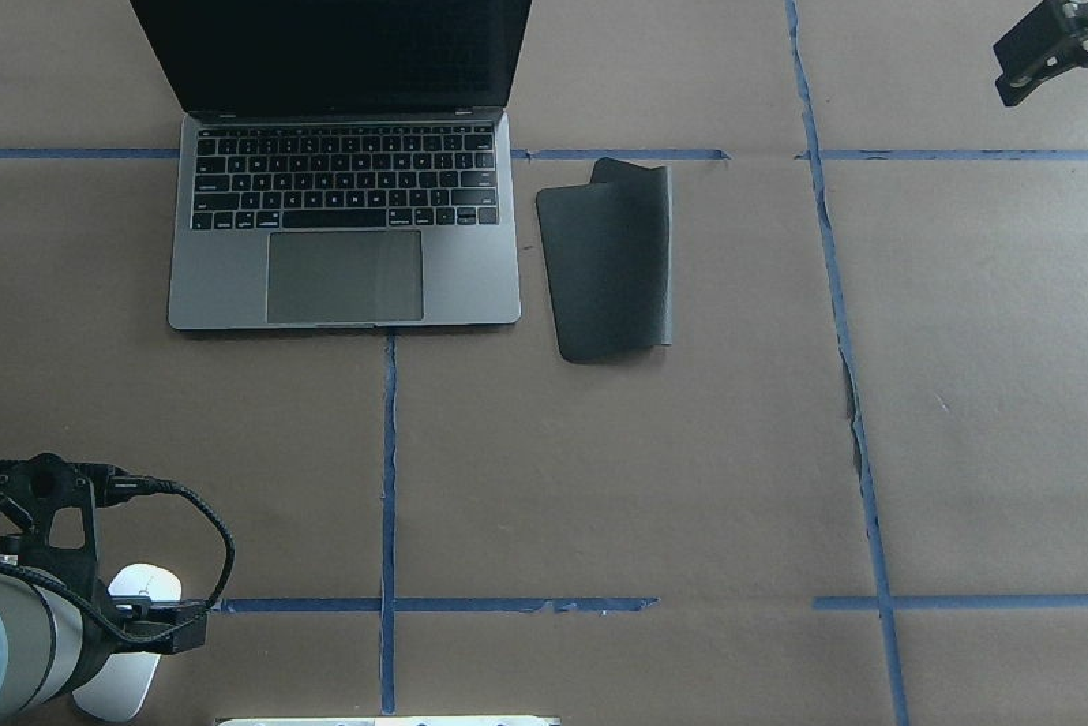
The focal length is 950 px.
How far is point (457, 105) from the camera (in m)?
0.902
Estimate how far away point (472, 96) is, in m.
0.903
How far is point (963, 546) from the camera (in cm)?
77.8
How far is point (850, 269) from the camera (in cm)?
85.8
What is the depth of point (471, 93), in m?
0.904
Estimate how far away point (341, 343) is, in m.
0.831
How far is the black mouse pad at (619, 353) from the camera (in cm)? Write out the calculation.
Physical size ≈ 9.0 cm
Opposite edges: (567, 362), (671, 344)
Apparent size = √((671 - 567)² + (362 - 344)²) = 106 px
Depth = focal length · physical size / apparent size = 950 · 9.0 / 106 = 80.7 cm
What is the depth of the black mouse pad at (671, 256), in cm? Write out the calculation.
Physical size ≈ 16.5 cm
Opposite edges: (671, 167), (671, 344)
Apparent size = 344 - 167 = 177 px
Depth = focal length · physical size / apparent size = 950 · 16.5 / 177 = 88.6 cm
